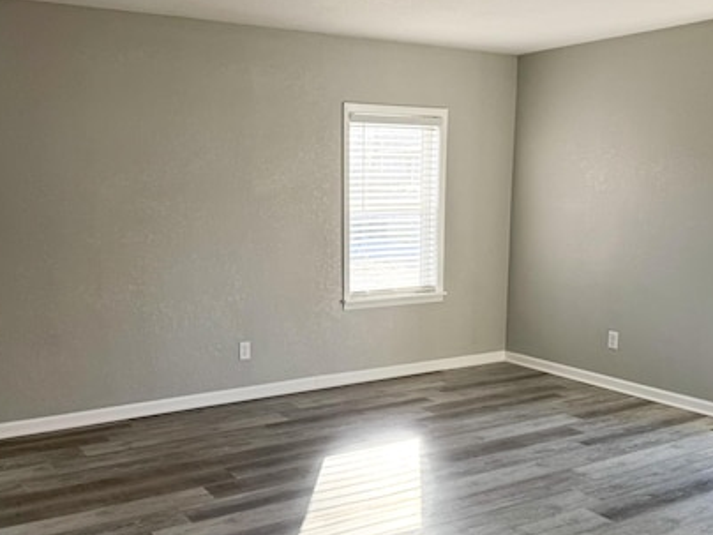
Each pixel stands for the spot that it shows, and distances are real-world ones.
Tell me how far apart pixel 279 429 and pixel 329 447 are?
1.47 feet

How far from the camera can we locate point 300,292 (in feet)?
17.6

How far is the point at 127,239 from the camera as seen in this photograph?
184 inches

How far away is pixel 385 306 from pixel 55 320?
2.44 metres

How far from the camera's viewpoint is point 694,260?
5.00 m

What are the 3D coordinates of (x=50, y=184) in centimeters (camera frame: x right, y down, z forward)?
(-181, -49, 440)

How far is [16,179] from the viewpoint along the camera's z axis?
4296 millimetres

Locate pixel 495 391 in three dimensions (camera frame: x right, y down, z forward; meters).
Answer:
(1.03, 0.92, 5.50)

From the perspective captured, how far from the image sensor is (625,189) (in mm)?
5453

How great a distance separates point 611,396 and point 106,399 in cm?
352

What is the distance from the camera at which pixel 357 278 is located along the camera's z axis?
566 cm

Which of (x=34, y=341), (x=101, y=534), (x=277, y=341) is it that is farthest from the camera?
(x=277, y=341)

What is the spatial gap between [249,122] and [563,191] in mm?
2543

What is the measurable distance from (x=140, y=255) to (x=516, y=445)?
2.60 meters

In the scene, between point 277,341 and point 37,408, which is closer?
point 37,408

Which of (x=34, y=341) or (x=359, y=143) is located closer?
(x=34, y=341)

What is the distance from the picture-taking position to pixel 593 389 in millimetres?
5571

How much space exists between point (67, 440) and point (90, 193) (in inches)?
58.8

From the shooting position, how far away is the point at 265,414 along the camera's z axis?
4877 millimetres

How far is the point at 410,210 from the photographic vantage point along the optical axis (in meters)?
5.86

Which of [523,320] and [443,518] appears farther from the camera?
[523,320]

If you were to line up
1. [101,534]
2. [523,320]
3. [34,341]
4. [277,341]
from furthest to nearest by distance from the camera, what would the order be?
[523,320], [277,341], [34,341], [101,534]

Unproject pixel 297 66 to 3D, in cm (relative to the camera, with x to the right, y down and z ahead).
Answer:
(-41, -138, 522)
